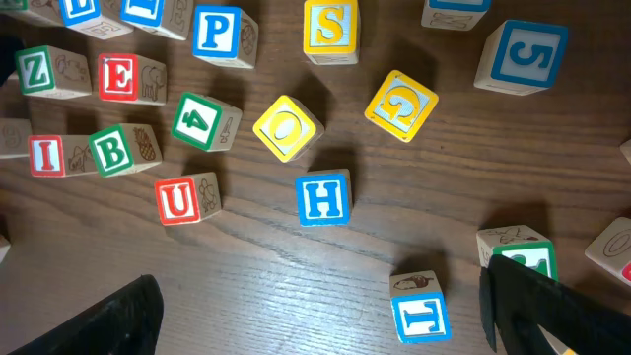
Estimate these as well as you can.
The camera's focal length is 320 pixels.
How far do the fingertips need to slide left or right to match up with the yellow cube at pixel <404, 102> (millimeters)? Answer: For the yellow cube at pixel <404, 102>: 50 millimeters to the right.
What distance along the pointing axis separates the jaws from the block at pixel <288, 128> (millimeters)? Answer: 112 millimeters along the approach axis.
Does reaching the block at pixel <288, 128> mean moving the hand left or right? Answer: Hmm, left.
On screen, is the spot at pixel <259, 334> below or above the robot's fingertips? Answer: In the camera image, the spot at pixel <259, 334> is below the robot's fingertips.
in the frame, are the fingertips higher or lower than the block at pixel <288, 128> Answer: The fingertips are lower in the frame.
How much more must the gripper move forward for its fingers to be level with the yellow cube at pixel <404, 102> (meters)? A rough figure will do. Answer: Around 0.10 meters forward.
